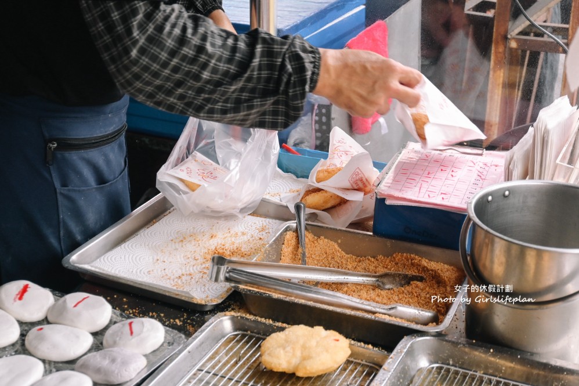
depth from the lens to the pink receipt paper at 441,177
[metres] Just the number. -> 1.192
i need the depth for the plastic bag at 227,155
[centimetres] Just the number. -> 138.3
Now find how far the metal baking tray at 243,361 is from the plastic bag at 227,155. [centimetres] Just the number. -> 45.3
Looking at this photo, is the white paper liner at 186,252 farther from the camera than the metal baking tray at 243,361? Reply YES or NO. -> YES
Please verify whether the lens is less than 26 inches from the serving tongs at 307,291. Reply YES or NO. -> NO
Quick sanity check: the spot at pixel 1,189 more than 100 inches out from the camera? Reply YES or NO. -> NO
